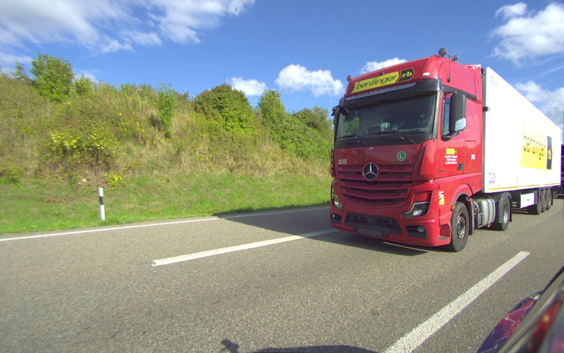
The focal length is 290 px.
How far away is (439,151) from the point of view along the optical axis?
5253 millimetres

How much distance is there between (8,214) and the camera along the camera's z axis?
9506mm

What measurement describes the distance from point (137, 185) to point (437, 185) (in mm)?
12402

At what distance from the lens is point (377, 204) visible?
5.89 meters

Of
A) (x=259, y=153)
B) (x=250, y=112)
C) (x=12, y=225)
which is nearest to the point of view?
(x=12, y=225)

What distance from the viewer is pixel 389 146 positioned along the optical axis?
570 cm

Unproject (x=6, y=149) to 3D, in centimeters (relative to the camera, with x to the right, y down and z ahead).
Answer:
(-1093, -91, 1172)

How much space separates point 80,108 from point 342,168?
15.7m

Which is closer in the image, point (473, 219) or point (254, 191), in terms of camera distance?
point (473, 219)

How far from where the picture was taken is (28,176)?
37.3ft

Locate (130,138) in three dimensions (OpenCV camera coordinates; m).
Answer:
(-8.19, -1.82, 16.15)

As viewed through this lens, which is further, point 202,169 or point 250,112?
point 250,112

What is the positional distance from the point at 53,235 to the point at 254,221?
503 cm

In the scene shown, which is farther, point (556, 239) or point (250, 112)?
point (250, 112)

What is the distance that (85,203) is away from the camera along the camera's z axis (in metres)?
11.3

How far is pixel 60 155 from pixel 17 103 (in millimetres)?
5066

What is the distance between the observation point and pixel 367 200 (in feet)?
19.8

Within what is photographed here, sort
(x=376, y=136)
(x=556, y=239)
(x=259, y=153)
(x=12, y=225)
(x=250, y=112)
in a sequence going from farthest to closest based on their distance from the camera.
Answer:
1. (x=250, y=112)
2. (x=259, y=153)
3. (x=12, y=225)
4. (x=556, y=239)
5. (x=376, y=136)

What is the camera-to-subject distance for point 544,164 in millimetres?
11443

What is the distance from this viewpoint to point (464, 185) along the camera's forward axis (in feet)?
19.3

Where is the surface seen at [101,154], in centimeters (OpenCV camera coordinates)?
(-801, -81, 1323)

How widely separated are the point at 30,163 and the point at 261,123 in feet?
52.5

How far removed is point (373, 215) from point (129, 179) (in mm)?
11714
